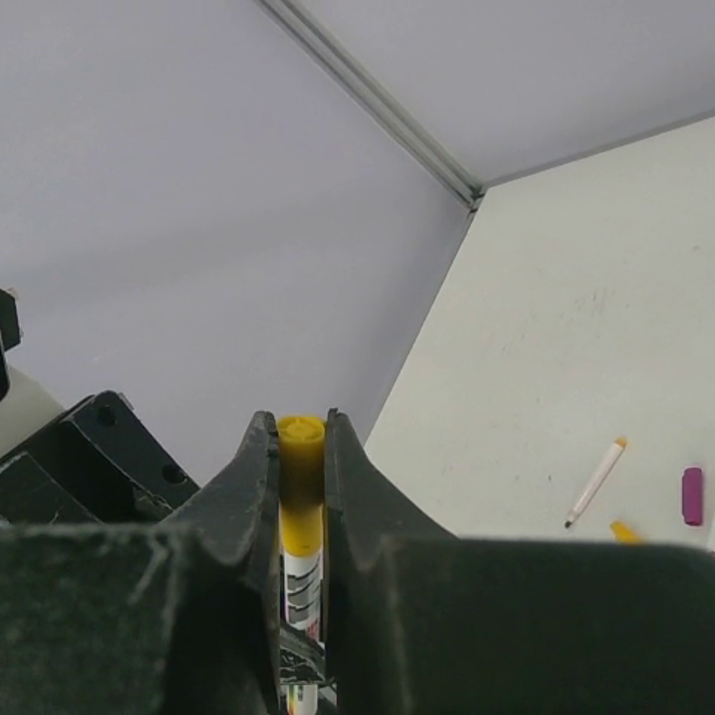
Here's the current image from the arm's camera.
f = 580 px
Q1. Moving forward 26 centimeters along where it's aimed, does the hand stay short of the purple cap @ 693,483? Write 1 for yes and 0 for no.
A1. 0

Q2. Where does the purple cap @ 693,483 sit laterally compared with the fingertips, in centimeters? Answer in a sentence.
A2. The left/right gap between the gripper fingers and the purple cap @ 693,483 measures 28.0 centimeters right.

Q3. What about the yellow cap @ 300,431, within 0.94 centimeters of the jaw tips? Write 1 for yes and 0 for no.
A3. 0

